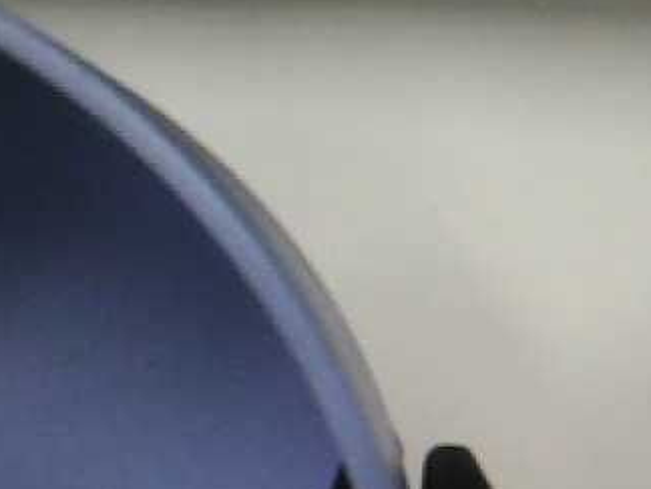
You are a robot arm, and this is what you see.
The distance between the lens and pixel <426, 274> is 0.371 m.
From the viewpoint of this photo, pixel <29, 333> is 0.151 m away.
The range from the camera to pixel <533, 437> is 0.362 m.
